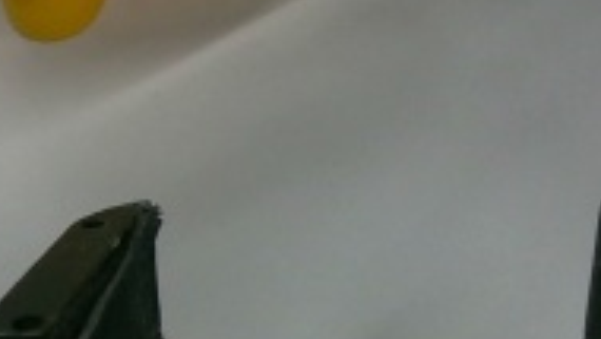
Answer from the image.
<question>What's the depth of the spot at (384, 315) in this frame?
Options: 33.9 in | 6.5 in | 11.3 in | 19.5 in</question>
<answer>6.5 in</answer>
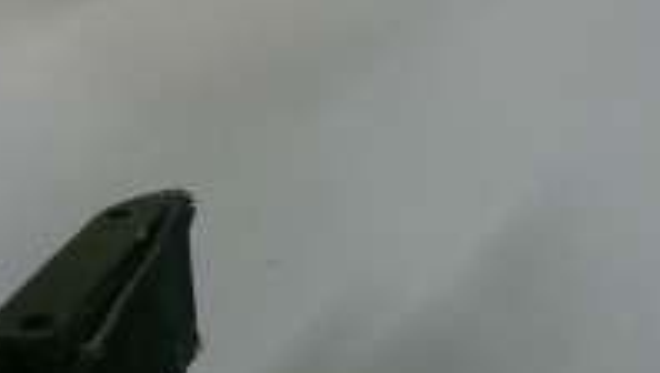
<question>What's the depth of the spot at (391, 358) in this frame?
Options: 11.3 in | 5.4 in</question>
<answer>5.4 in</answer>
